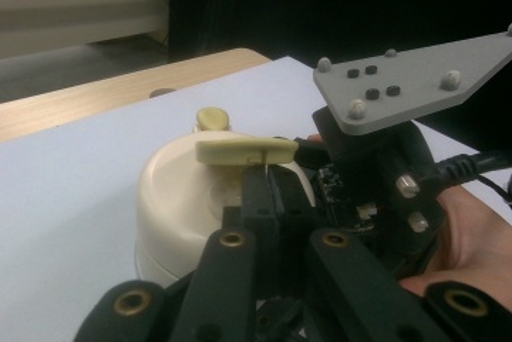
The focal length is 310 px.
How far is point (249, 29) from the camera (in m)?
1.16
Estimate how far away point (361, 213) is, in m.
0.12
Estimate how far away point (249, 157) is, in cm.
10.3
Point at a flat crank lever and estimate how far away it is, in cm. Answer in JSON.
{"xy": [243, 151], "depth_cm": 10.0}
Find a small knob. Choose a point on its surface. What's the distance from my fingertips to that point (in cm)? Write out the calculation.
Where the fingertips would meet: pixel (262, 191), depth: about 11.4 cm
Small knob: pixel (215, 117), depth: about 16.8 cm
Forward = object depth - fingertip depth = 16.8 - 11.4 = 5.4 cm
Right of the fingertips: about -2.1 cm
Down from the fingertips: about -3.7 cm
Straight-line distance = sqrt(forward^2 + right^2 + down^2) = sqrt(5.4^2 + (-2.1)^2 + (-3.7)^2) = 6.9 cm
